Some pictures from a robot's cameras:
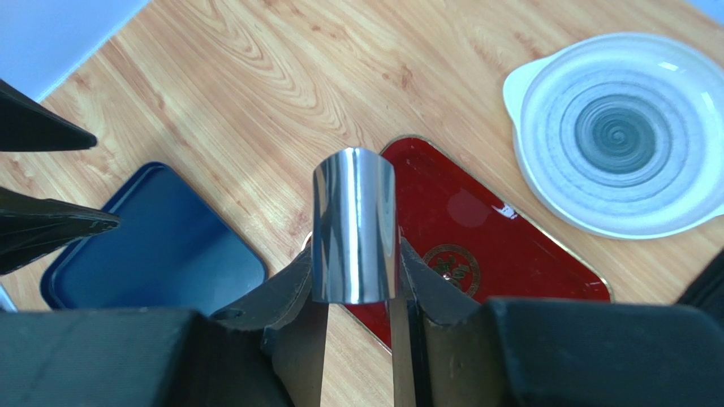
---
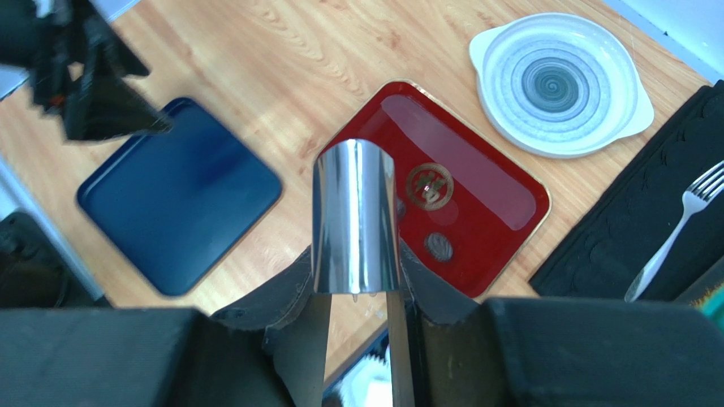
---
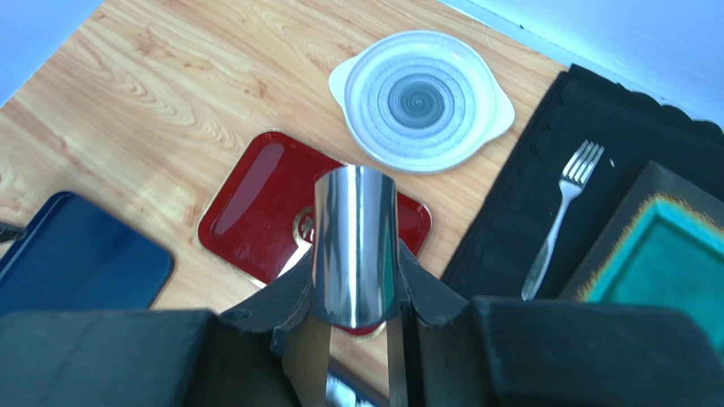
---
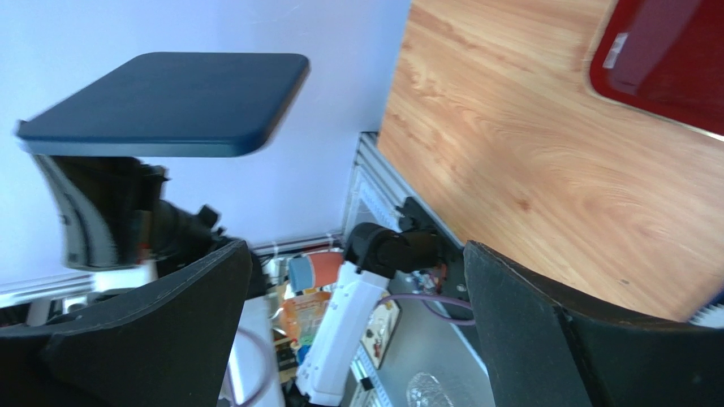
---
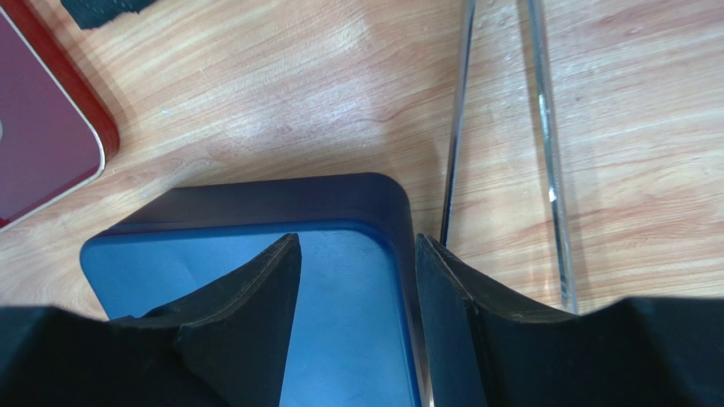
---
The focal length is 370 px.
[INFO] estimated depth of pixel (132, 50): 21 cm.
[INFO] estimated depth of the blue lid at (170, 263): 19 cm.
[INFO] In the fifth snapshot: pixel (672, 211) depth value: 18 cm.
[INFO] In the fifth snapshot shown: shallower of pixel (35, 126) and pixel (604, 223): Pixel (604, 223).
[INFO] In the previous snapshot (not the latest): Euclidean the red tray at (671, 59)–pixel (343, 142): 57 cm.
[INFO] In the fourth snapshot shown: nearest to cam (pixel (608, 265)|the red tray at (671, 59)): The red tray at (671, 59).
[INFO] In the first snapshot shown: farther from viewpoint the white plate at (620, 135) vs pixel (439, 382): The white plate at (620, 135).
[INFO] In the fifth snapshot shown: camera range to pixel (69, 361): 4 cm.
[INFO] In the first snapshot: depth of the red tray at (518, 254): 33 cm.
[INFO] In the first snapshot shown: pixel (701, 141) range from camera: 32 cm.
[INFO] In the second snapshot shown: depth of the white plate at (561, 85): 44 cm.
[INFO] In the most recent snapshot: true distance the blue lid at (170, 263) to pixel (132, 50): 13 cm.
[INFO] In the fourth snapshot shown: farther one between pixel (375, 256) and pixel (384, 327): Pixel (384, 327).
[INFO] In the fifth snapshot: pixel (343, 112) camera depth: 20 cm.
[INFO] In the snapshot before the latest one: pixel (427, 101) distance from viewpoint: 58 cm.
